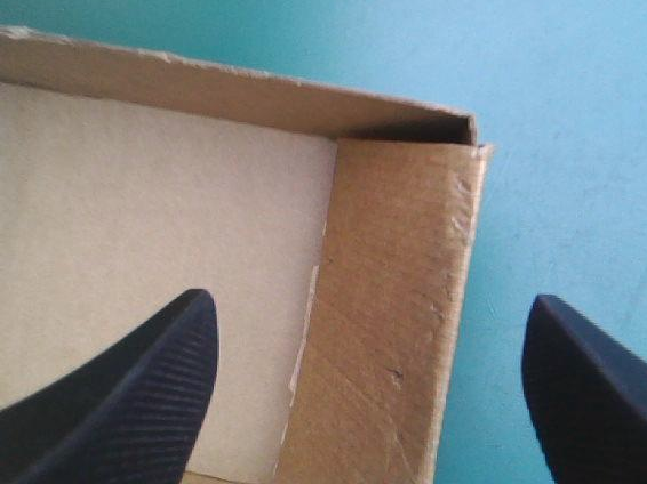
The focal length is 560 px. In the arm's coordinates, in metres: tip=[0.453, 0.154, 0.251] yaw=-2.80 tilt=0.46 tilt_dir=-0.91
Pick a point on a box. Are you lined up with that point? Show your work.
Box: at (402, 172)
Spot straight below the gripper: (400, 291)
Offset right in the picture ≈ -0.002 m
Offset up in the picture ≈ 0.043 m
Picture right, in the arm's axes = (cos(yaw), sin(yaw)) = (cos(-2.80), sin(-2.80)) = (-0.942, -0.335)
Picture up, in the arm's axes = (-sin(yaw), cos(yaw)) = (0.335, -0.942)
Move = offset right × picture right + offset up × picture up = -0.002 × (-0.942, -0.335) + 0.043 × (0.335, -0.942) = (0.016, -0.040) m
Target = tip + move = (0.453, 0.154) + (0.016, -0.040) = (0.469, 0.114) m
Distance to move = √(0.016² + (-0.040)²) = 0.043 m
Lined up (within 0.02 m)? 0.043 ≥ 0.02, so no
